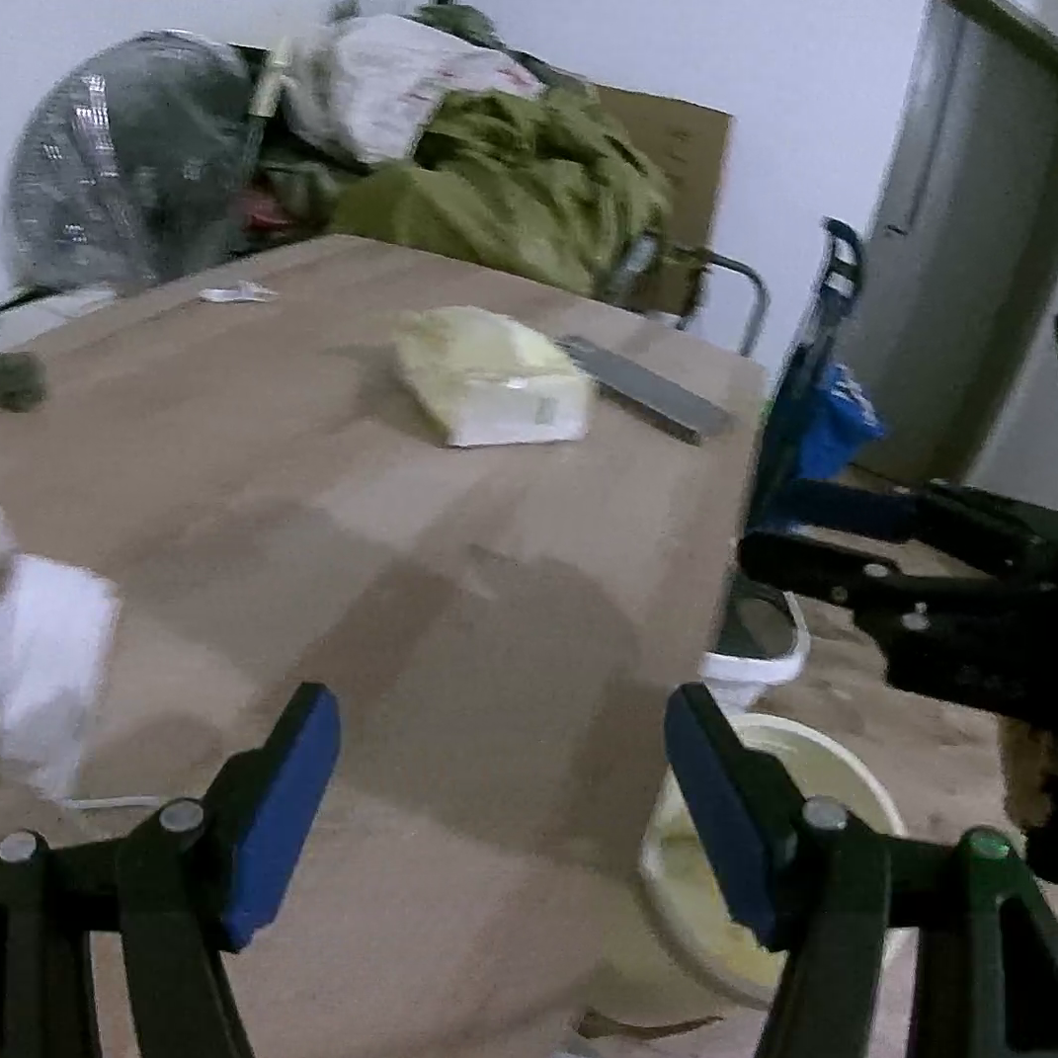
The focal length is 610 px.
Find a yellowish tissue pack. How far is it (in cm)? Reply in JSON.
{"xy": [487, 376], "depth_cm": 34.5}
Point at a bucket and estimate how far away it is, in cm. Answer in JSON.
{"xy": [680, 960], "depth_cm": 26.1}
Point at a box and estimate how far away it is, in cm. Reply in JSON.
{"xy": [680, 135], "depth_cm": 151.8}
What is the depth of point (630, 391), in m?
0.455
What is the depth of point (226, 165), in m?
0.590
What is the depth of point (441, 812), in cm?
18.8
